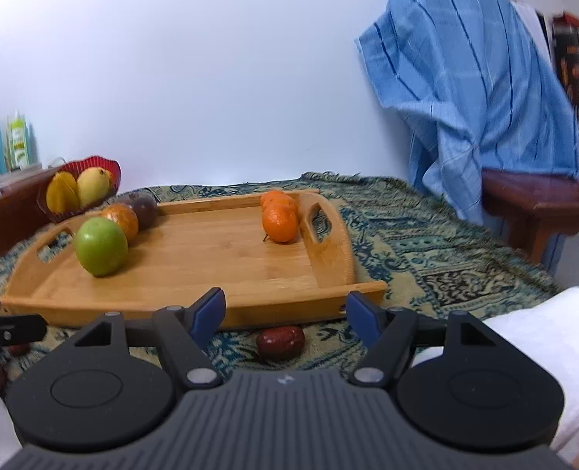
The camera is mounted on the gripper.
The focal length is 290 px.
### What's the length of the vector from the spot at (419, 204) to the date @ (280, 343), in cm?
About 37.1cm.

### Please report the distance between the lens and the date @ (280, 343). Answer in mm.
Roughly 170mm.

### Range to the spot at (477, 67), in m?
Approximately 0.541m.

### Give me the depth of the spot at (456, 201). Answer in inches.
About 20.9in.

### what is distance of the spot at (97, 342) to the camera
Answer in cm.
Roughly 7.1cm from the viewpoint.

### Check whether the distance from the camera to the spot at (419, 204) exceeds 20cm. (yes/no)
Yes.

